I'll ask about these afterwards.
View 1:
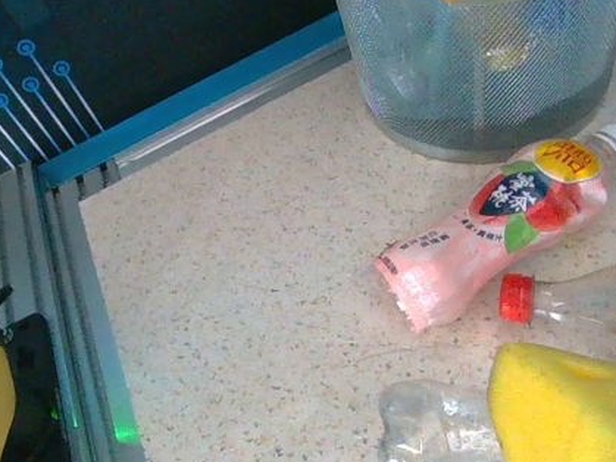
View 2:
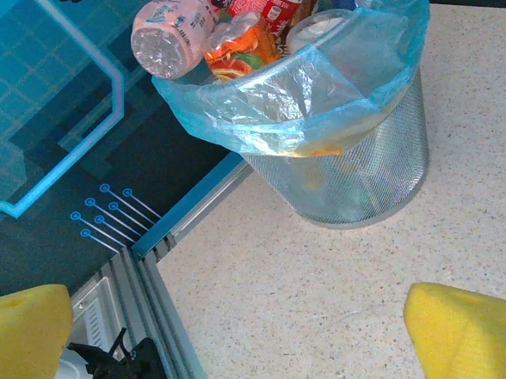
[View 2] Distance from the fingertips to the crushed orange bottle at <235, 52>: 23cm.
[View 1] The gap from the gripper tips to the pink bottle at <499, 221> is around 33cm.
